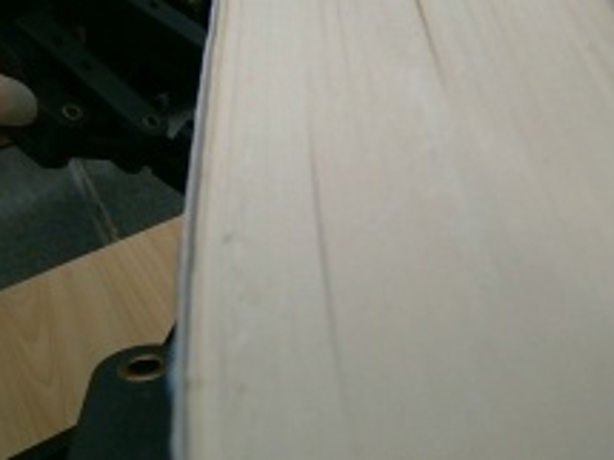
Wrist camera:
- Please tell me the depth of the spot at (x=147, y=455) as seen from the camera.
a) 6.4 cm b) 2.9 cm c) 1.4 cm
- a
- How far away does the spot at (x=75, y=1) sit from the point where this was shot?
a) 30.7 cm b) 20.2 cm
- b
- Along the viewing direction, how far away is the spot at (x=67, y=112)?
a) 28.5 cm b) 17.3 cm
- b
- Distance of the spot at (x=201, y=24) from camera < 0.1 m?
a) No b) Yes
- a
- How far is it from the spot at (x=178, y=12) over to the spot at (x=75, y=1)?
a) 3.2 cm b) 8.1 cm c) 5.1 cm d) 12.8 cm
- a
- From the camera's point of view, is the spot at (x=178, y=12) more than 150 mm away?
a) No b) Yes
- b
